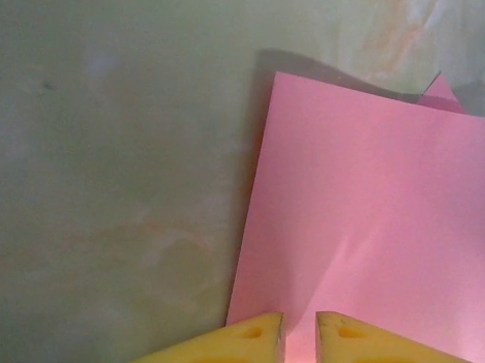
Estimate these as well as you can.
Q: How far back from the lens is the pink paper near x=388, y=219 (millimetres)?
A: 110 mm.
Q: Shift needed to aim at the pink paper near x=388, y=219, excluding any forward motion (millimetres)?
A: Right: 24 mm, then up: 9 mm.
